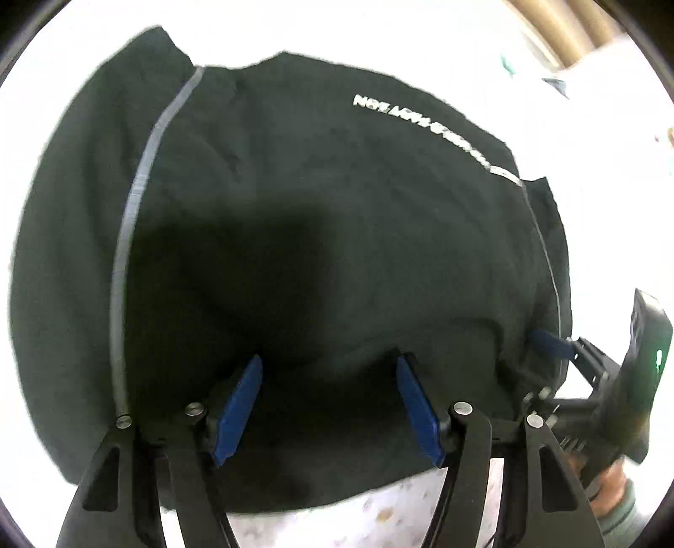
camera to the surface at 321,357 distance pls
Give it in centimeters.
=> 12.9 cm
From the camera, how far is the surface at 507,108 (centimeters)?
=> 44.3 cm
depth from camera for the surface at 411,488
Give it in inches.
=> 7.5 in
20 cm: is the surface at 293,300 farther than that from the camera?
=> no
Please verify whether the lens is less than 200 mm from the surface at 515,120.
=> no
